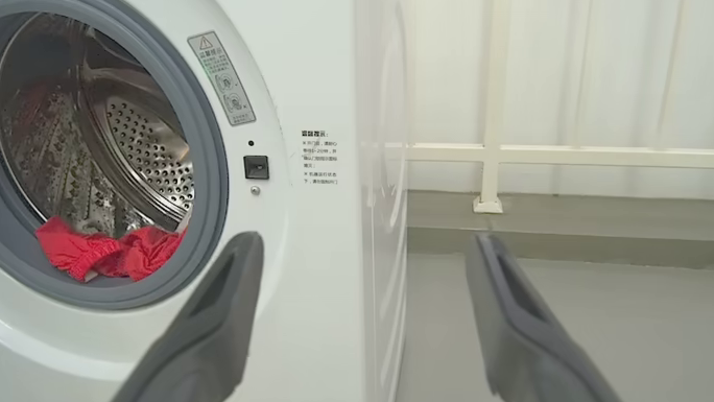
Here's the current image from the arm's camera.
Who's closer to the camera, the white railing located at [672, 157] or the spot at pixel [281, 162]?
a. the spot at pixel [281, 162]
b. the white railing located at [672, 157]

a

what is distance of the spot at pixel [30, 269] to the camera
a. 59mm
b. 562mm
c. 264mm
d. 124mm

b

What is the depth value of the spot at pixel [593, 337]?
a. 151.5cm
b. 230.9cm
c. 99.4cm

c

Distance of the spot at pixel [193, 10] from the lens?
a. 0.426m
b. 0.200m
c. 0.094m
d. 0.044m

a

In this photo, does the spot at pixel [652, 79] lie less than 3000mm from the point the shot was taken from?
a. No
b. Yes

b

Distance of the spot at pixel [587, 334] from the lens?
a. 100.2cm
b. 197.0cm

a

